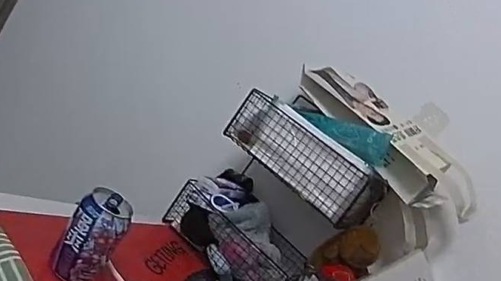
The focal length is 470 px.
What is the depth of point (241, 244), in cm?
74.9
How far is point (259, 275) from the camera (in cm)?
73.0
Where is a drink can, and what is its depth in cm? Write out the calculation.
Pixel: (92, 239)
Endpoints: (68, 225), (112, 249)
Size in pixels = √((112 - 68)² + (249 - 225)²) = 50 px
True size ≈ 5.7 cm
Distance = focal length × true size / size in pixels = 470 × 5.7 / 50 = 53.6 cm
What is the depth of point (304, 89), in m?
0.778
